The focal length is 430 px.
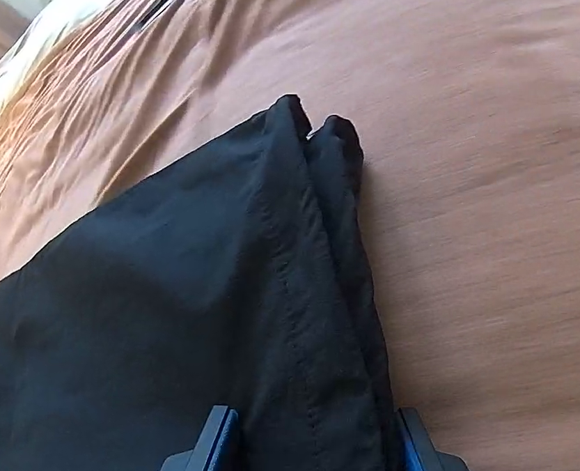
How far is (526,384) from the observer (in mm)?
102

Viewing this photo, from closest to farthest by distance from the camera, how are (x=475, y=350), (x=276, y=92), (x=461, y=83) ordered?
(x=475, y=350)
(x=461, y=83)
(x=276, y=92)

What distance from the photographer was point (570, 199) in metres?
0.117

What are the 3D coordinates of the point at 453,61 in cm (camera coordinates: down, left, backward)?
(-7.5, -6.6, -16.7)

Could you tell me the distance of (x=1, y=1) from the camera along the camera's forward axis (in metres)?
1.072

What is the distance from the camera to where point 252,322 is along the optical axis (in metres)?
0.134

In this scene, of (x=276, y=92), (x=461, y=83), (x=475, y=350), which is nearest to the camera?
(x=475, y=350)

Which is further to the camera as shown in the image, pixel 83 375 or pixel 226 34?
pixel 226 34

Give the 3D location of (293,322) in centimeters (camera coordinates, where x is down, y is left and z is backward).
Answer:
(2.5, -0.1, -12.7)

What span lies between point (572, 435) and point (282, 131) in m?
0.139

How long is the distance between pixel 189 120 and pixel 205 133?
2.5 centimetres

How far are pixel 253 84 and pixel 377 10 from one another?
79mm

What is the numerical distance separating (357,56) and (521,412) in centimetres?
16.9

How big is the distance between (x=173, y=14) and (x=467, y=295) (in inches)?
14.23

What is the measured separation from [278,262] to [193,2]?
0.305 m

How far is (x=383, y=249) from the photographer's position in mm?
146

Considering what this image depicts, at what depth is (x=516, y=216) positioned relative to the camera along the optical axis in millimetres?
125

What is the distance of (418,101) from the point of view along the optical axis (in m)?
0.167

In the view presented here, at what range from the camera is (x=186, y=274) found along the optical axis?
15.3cm

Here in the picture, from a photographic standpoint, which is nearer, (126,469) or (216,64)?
(126,469)

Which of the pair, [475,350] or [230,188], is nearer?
[475,350]

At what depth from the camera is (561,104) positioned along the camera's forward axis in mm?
132

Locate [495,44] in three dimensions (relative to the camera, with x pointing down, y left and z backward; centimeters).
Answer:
(-8.3, -8.2, -16.0)
